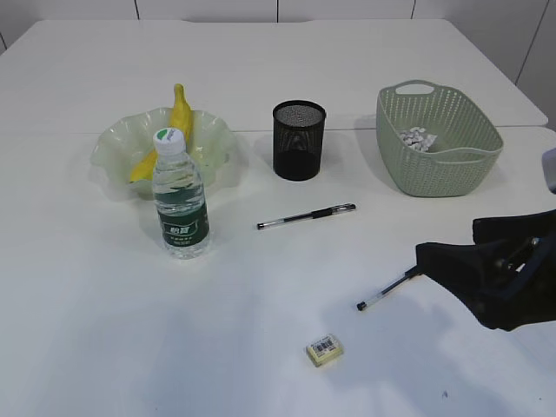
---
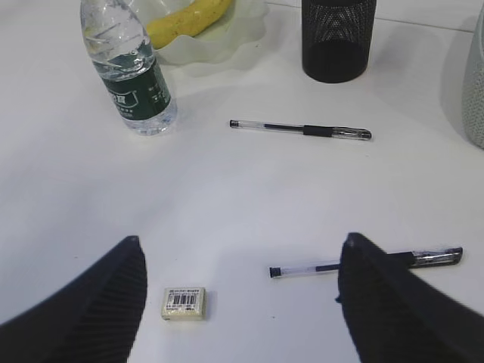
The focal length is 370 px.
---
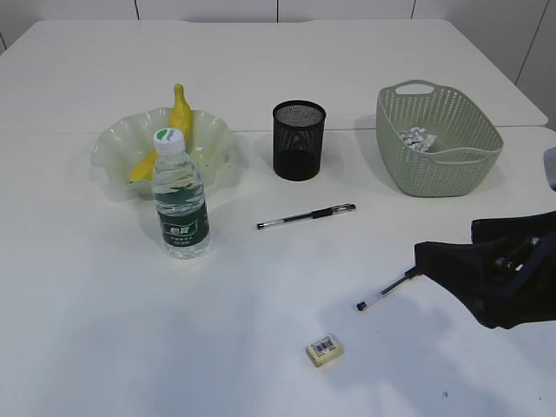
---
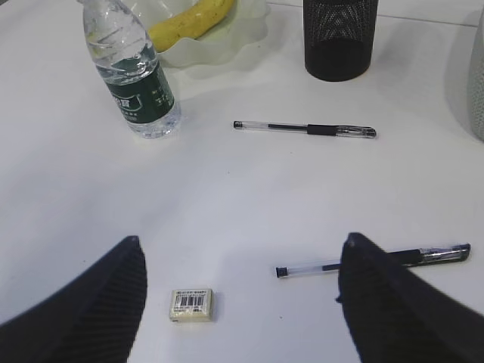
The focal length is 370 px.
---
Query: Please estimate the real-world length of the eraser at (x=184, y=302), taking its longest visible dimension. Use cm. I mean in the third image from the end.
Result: About 3.4 cm.
